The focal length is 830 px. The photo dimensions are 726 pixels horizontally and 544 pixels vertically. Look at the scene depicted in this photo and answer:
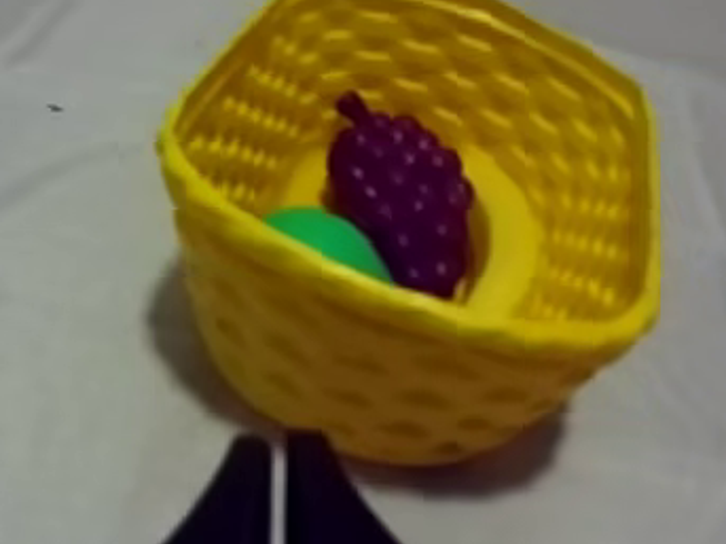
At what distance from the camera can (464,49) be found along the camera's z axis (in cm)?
41.0

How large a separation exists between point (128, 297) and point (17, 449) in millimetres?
89

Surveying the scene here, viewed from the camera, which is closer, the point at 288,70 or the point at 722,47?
the point at 288,70

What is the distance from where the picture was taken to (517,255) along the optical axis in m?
0.37

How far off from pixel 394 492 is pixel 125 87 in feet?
0.94

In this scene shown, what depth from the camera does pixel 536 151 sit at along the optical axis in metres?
0.42

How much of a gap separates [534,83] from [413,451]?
20.9 cm

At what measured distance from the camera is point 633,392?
0.38 metres

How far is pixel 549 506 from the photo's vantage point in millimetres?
319

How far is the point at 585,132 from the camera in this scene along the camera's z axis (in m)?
0.40

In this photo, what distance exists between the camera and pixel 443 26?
0.40 m

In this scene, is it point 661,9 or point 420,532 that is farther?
point 661,9

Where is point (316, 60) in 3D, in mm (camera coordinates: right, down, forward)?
(-23, -106, 401)

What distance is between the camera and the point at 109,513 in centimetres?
27.3

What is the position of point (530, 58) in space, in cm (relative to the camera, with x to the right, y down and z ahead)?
(8.5, -10.8, 40.1)

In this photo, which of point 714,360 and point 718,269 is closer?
point 714,360

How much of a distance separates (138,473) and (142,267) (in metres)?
0.11
